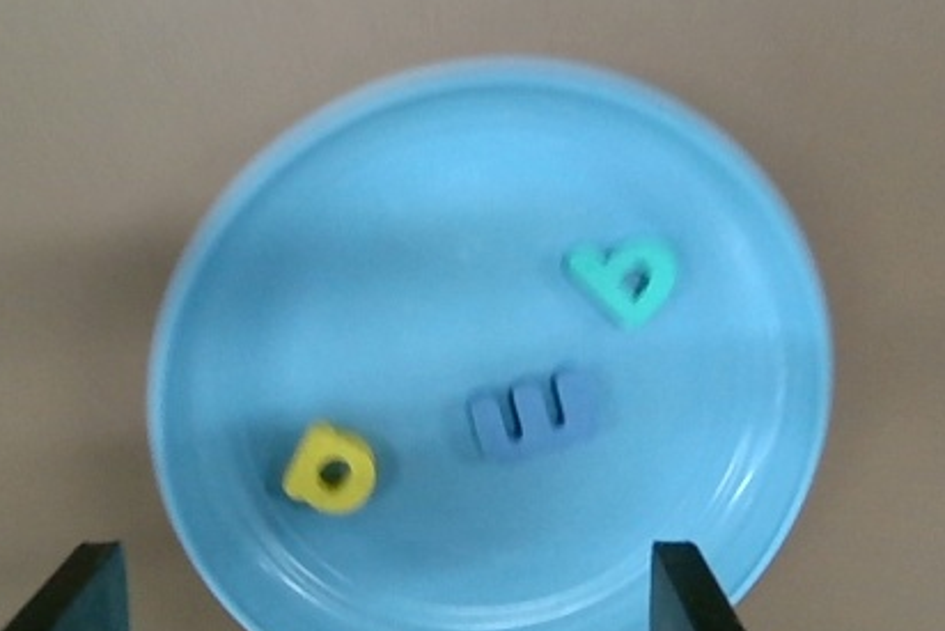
From the hand camera's perspective, the blue plate at [381, 278] is offset from the gripper centerline by 3.7 cm up.
Counting only the direction the gripper points, the blue plate at [381, 278] is ahead of the jaw tips by 10.6 cm.
